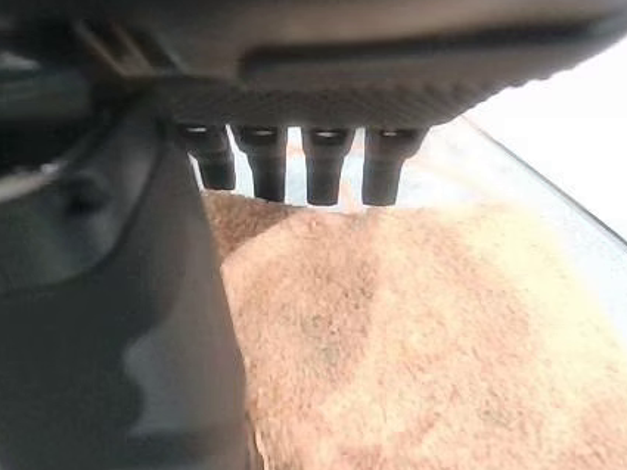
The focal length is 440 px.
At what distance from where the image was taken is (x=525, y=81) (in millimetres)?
69

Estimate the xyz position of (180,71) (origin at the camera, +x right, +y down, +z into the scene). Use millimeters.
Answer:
(-18, -22, 59)

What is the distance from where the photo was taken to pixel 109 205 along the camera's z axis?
5.4cm

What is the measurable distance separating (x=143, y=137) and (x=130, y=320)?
26 mm

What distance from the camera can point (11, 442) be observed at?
0.07m

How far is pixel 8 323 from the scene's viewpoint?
5.9 centimetres

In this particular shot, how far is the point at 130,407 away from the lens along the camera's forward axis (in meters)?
0.07

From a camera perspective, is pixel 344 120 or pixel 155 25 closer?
pixel 155 25

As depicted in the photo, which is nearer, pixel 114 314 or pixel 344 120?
pixel 114 314

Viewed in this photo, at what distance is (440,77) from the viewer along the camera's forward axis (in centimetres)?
6.4

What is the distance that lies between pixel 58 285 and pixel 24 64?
0.096 feet

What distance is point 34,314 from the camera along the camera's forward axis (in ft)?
0.19

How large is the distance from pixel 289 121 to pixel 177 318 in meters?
0.04

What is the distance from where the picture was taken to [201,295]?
0.267ft

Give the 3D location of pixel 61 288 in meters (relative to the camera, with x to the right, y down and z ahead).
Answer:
(-0.033, 0.007, 0.056)

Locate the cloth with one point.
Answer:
(469, 382)

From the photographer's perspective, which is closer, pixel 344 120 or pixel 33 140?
pixel 33 140

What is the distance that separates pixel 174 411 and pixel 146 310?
0.02 m
